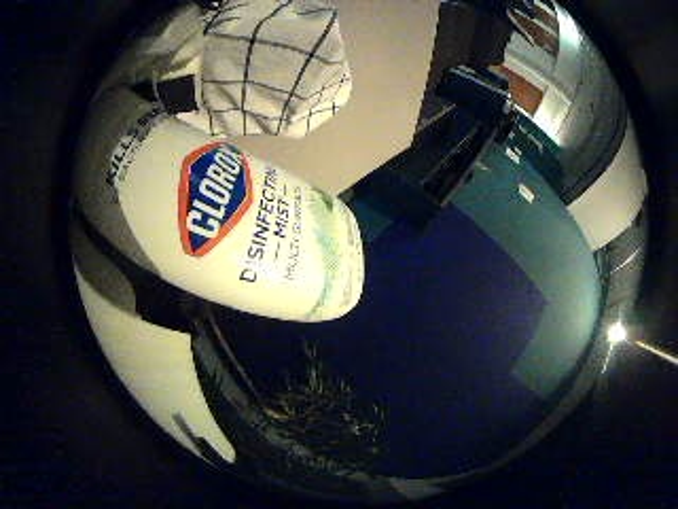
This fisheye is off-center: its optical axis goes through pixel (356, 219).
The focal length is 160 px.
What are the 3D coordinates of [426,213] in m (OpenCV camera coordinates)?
(0.518, -0.005, 1.136)

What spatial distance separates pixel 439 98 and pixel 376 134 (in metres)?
2.097

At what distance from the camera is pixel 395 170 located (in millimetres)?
1105

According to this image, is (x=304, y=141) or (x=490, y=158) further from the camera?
(x=490, y=158)

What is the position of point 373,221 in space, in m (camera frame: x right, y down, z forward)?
(0.159, 0.076, 1.556)

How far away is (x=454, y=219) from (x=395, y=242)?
0.652m

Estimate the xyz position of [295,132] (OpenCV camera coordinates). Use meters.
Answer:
(-0.102, -0.133, 0.234)

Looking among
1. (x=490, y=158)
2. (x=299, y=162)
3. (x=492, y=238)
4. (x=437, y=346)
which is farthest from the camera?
(x=490, y=158)

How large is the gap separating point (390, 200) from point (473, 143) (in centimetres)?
114.5

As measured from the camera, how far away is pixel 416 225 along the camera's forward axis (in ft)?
4.527

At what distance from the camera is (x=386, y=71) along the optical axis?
1.044 feet

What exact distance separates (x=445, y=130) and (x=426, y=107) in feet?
1.474

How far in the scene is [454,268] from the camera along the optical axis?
3.972 feet

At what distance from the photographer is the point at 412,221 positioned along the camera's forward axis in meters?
1.383

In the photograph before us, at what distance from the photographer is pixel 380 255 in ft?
4.417

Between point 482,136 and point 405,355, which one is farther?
point 482,136

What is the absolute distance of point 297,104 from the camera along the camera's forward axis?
167 mm

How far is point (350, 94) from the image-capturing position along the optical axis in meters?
0.310

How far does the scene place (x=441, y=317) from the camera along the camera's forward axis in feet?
3.397

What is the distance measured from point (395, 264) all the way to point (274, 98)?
4.401 feet

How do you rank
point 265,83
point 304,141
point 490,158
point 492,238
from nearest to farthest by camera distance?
point 265,83 < point 304,141 < point 492,238 < point 490,158

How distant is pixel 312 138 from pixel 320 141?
1.05 inches
